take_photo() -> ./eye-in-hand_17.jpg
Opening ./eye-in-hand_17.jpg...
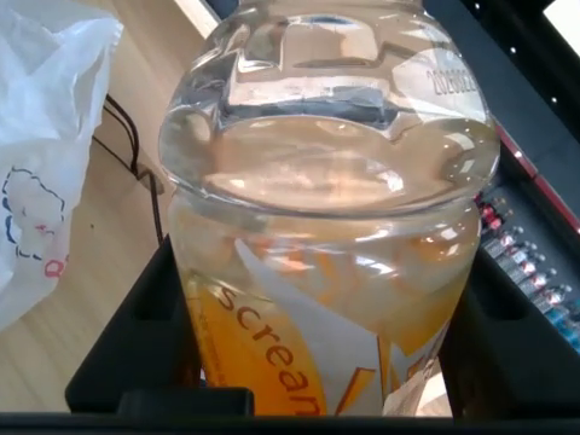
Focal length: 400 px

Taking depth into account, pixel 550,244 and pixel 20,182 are 2.05 m apart.
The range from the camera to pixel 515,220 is 1.77 m.
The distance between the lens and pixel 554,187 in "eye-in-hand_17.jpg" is 1.71 m.
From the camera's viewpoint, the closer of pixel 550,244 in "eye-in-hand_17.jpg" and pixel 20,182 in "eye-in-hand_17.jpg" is pixel 20,182 in "eye-in-hand_17.jpg".
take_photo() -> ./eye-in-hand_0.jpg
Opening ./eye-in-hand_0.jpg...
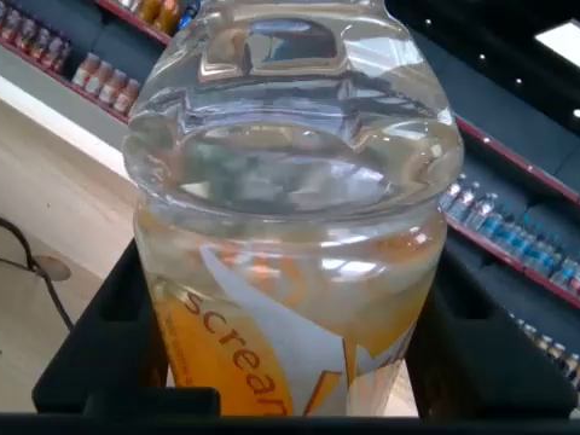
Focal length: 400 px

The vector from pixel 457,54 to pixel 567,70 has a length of 0.44 m.
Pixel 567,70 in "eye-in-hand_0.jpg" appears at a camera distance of 1.78 m.
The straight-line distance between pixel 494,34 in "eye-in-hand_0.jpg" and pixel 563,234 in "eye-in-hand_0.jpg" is 1.01 m.
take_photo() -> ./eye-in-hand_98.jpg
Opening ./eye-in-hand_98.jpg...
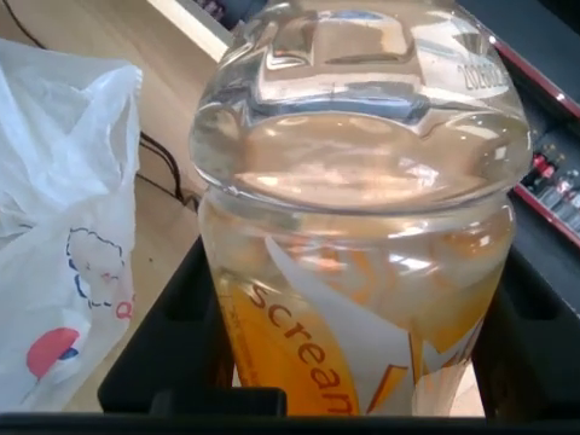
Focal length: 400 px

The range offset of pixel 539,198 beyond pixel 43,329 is 1.45 m.
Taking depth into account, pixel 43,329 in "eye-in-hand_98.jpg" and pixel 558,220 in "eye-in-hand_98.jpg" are 1.87 m apart.
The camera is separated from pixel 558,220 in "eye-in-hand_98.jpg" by 1.58 m.
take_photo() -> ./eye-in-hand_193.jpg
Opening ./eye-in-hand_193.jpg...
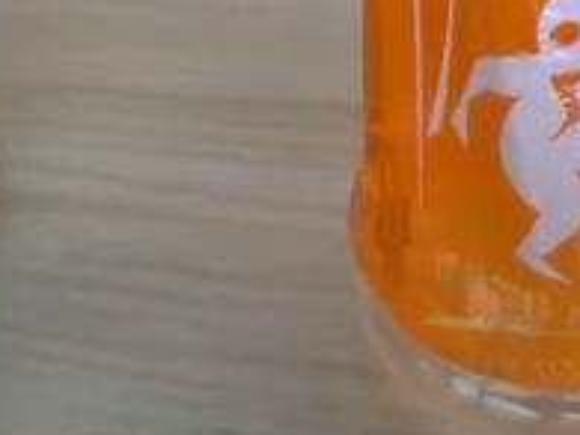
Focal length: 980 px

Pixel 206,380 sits 0.19 m from the camera.
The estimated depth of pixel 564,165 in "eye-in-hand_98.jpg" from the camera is 1.62 m.
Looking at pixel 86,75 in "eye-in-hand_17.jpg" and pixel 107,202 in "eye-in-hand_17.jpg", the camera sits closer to pixel 86,75 in "eye-in-hand_17.jpg".
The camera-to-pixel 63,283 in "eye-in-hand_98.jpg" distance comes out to 0.19 m.
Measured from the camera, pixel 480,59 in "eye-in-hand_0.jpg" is 1.81 m away.
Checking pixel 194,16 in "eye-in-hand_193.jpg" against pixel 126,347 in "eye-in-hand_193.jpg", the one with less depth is pixel 126,347 in "eye-in-hand_193.jpg".
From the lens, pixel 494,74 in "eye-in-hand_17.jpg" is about 1.77 m away.
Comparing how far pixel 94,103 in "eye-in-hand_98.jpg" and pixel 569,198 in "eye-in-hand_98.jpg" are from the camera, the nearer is pixel 94,103 in "eye-in-hand_98.jpg".
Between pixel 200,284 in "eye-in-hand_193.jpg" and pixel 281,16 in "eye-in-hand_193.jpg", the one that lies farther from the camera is pixel 281,16 in "eye-in-hand_193.jpg".
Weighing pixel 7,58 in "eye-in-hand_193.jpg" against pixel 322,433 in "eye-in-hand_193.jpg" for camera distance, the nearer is pixel 322,433 in "eye-in-hand_193.jpg".
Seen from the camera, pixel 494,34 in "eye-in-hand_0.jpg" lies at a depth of 1.79 m.
